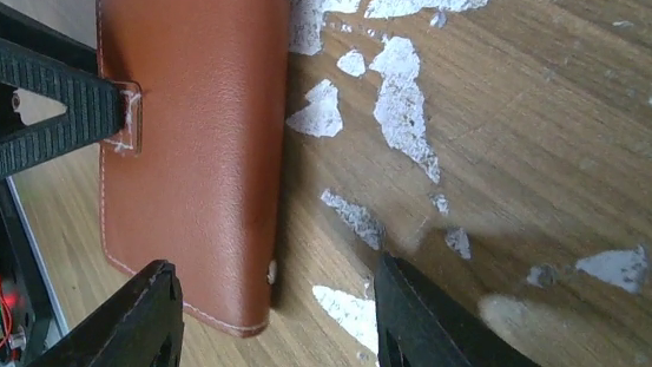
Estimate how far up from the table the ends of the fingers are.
2.1 centimetres

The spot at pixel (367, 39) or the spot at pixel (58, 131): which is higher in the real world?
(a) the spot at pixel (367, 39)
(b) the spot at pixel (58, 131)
b

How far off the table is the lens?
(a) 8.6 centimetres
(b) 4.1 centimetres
a

